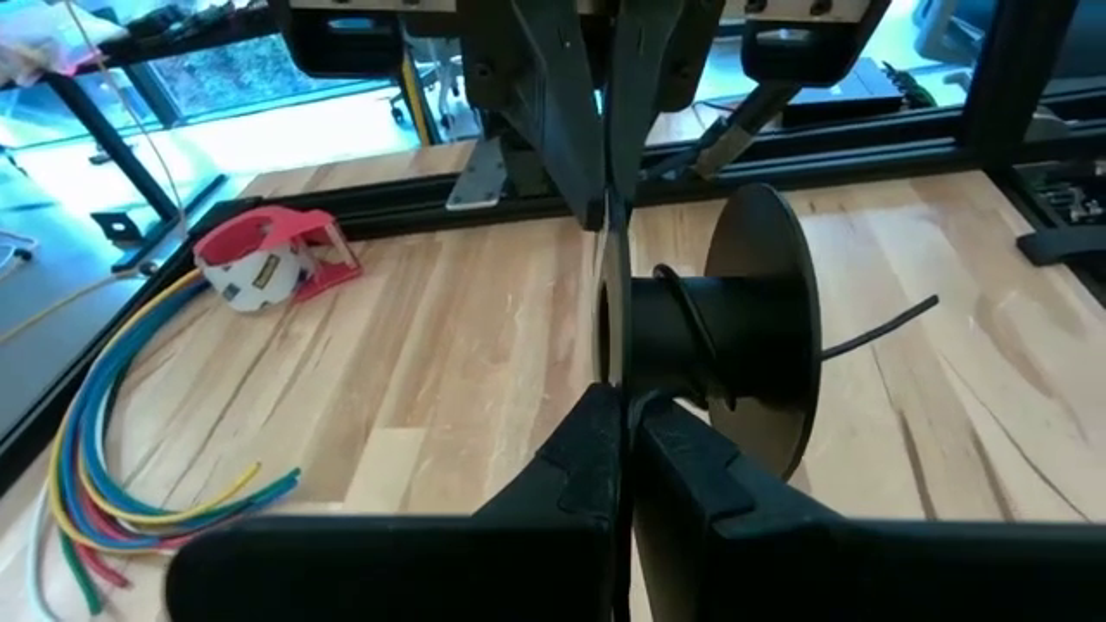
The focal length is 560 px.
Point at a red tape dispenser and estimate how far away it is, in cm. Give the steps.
Location: (260, 265)
Edges: (212, 285), (336, 227)
Span in pixels = sqrt((336 - 212)^2 + (285 - 227)^2) = 137 px
Actual span: about 11.8 cm
Depth = focal length * actual span / span in pixels = 560 * 11.8 / 137 = 48.2 cm
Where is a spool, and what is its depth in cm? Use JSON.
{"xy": [709, 337], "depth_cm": 12.4}
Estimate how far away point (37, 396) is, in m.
0.447
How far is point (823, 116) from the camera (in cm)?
51.7
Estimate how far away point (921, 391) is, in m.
0.314
